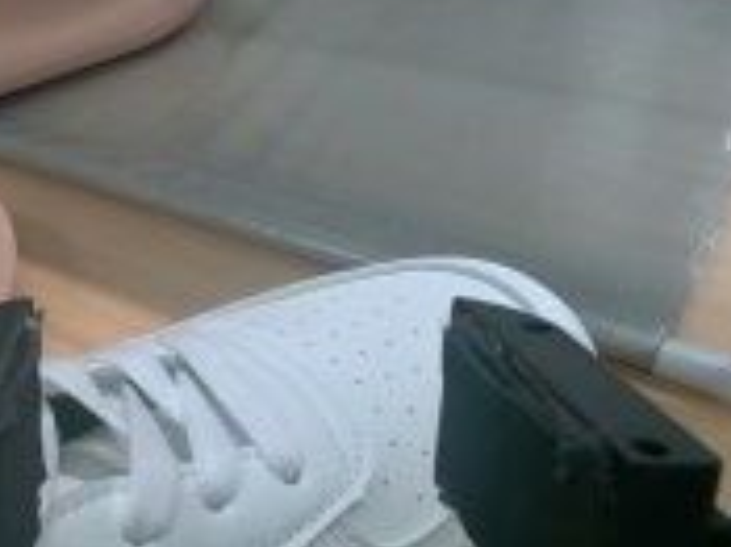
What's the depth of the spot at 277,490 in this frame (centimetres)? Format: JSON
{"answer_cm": 15.4}
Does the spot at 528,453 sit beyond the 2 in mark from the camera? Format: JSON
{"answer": true}
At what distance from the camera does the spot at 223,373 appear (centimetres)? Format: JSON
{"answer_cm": 17.3}
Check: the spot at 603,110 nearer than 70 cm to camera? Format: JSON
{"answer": true}
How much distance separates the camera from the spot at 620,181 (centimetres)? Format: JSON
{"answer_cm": 34.0}
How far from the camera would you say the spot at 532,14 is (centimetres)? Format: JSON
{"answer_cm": 43.2}
